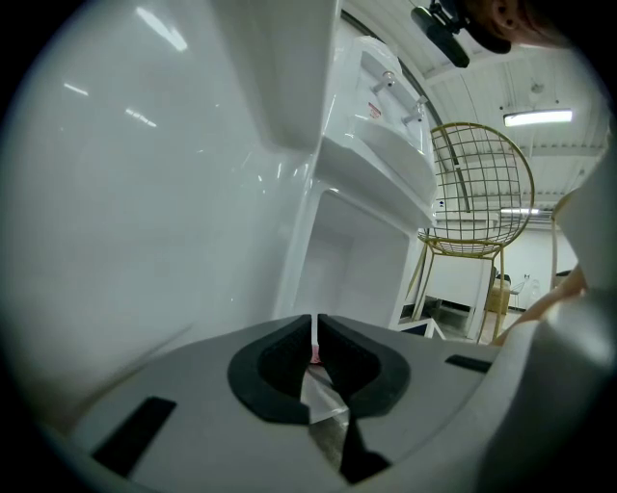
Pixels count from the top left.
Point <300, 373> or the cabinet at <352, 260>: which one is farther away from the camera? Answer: The cabinet at <352, 260>
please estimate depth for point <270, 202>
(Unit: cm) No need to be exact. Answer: 11 centimeters
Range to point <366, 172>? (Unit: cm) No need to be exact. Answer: 17 centimeters
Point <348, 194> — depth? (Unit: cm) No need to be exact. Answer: 19 centimeters
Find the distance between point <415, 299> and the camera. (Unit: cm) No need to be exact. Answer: 92 centimeters
